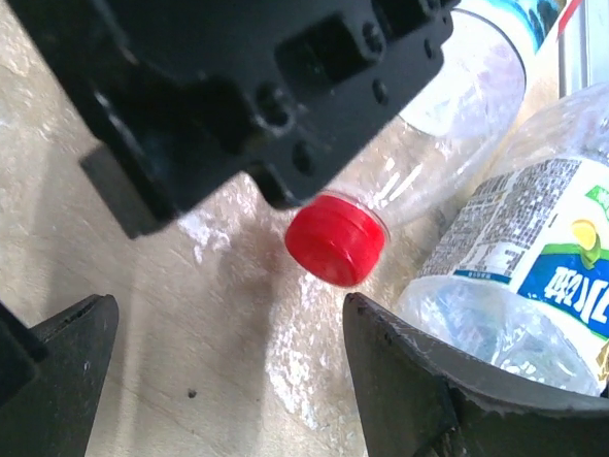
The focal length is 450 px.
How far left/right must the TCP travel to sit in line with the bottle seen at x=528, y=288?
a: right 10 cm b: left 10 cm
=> a
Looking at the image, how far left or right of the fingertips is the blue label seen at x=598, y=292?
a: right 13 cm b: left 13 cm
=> a
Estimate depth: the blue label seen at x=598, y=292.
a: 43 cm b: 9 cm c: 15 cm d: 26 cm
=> c
